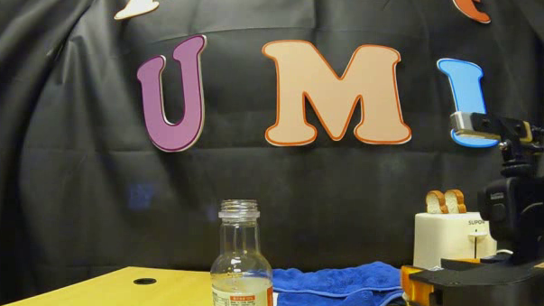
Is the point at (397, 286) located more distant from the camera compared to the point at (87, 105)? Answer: nope
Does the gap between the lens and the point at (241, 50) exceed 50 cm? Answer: yep
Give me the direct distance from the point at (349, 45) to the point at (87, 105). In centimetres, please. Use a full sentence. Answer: Measured point to point, the point at (349, 45) and the point at (87, 105) are 77.4 cm apart.
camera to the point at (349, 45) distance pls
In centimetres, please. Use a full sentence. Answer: The depth at the point at (349, 45) is 69.6 cm.
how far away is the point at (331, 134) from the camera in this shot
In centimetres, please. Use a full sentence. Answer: Looking through the camera, the point at (331, 134) is about 66.4 cm away.
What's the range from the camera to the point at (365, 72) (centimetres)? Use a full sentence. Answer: The depth of the point at (365, 72) is 67.6 cm.
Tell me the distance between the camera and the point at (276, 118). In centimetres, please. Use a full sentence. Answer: The range from the camera to the point at (276, 118) is 69.1 cm.
